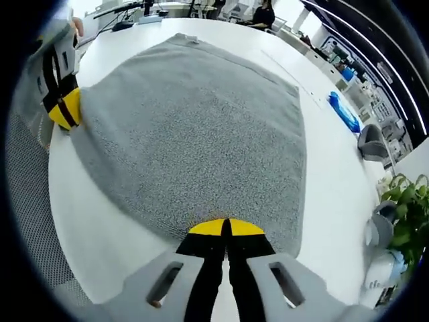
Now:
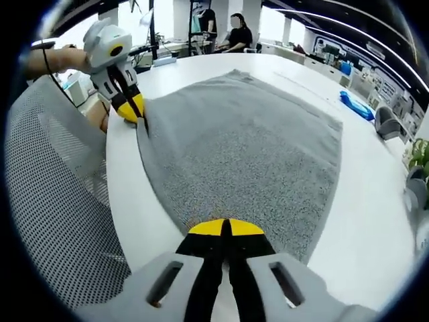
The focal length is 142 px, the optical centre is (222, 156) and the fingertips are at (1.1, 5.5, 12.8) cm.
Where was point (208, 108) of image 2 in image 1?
[155, 87]
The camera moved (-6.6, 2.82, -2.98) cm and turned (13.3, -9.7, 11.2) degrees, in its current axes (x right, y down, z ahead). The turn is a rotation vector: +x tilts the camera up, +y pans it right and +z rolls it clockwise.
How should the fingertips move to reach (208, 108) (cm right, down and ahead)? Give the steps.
Same point in image 1: (155, 87)
Lens distortion: too large to triangulate
Estimated depth ≈ 24.3 cm
Right of the camera ≈ -2.5 cm
Down from the camera ≈ -8.6 cm
Offset = (right, down, depth) - fingertips = (-2.5, -8.6, 24.3) - (1.1, 5.5, 12.8) = (-3.6, -14.1, 11.5) cm
Is that point where the fingertips would close? no
